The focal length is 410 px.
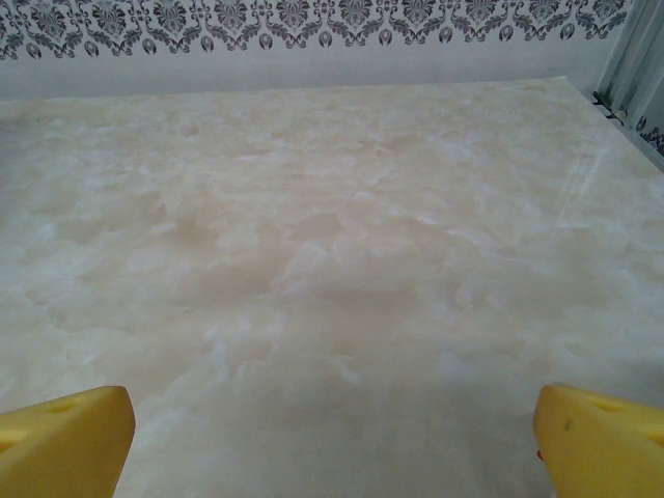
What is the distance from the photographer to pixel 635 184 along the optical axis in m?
0.29

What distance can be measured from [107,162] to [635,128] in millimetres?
507

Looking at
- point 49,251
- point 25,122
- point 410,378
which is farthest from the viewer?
point 25,122

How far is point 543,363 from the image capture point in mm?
194

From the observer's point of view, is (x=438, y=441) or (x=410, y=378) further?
(x=410, y=378)

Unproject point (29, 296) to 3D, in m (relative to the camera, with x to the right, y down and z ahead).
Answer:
(-0.176, 0.025, 0.235)

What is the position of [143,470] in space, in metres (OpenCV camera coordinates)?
(-0.078, 0.089, 0.166)

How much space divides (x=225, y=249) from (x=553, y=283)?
195 millimetres

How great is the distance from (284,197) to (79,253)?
5.44 inches

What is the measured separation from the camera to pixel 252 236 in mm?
265

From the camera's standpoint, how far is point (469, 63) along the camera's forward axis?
42.1 cm

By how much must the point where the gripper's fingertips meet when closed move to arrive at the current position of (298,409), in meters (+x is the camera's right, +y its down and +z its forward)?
(-0.016, 0.035, 0.089)

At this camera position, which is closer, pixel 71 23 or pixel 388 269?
pixel 388 269

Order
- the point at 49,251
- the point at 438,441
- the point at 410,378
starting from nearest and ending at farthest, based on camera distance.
the point at 438,441, the point at 410,378, the point at 49,251

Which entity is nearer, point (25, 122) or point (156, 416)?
point (156, 416)

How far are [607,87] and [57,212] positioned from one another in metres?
0.53

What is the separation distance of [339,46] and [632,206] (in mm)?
298

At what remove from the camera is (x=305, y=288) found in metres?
0.23

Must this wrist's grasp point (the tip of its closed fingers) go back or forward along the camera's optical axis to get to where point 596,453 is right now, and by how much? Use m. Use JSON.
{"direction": "back", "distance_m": 0.019}

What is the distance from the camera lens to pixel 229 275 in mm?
241

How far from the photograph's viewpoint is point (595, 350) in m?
0.20

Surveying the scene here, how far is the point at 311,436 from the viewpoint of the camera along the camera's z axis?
0.17 m

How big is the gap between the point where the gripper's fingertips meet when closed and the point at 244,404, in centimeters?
10.6

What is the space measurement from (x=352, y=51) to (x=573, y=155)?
0.23 metres

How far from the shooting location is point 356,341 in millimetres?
207

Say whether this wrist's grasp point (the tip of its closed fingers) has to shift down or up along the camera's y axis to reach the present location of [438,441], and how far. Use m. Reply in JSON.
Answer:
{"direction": "down", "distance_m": 0.044}

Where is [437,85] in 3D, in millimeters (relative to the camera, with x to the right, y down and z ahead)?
(108, -172, 416)
